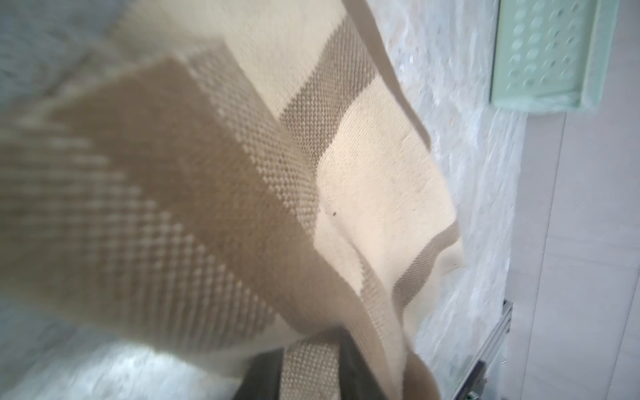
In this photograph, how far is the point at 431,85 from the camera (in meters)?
0.204

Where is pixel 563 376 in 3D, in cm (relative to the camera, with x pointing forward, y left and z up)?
(51.1, -57.7, -36.4)

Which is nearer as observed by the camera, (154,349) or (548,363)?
(154,349)

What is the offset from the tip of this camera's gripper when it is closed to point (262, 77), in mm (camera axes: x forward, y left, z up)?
(4, 23, 104)

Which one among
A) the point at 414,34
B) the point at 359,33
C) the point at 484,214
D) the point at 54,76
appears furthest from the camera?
the point at 484,214

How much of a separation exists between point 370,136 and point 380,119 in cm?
1.5

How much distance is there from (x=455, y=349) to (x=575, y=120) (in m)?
0.463

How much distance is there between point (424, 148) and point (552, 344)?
65.2 cm

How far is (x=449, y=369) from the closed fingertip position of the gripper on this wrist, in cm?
37.1

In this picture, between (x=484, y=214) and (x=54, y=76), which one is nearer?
(x=54, y=76)

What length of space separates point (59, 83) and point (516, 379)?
918 millimetres

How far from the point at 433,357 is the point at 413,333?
94mm

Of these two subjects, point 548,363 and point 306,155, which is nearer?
point 306,155

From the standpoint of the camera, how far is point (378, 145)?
0.157 m

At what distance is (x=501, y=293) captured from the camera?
497mm

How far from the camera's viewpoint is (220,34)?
88 millimetres

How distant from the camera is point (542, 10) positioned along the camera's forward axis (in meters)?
0.243

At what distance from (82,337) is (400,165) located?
0.641 feet

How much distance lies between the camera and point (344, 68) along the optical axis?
0.127 m

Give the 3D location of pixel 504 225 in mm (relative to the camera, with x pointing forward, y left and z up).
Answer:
(434, -373, -33)

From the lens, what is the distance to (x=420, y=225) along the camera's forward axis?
0.674ft

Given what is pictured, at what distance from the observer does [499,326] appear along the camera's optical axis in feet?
1.708

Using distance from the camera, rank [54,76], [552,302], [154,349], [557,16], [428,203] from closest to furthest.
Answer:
1. [54,76]
2. [154,349]
3. [428,203]
4. [557,16]
5. [552,302]

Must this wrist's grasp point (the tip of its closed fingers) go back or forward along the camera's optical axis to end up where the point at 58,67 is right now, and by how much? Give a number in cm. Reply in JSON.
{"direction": "back", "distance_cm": 2.5}

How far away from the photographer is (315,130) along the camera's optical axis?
12.1 cm

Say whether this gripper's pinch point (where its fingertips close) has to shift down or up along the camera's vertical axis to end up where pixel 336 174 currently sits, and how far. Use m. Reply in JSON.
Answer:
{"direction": "up", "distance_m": 0.068}

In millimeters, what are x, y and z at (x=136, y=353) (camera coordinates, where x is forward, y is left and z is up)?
(92, 73, -56)
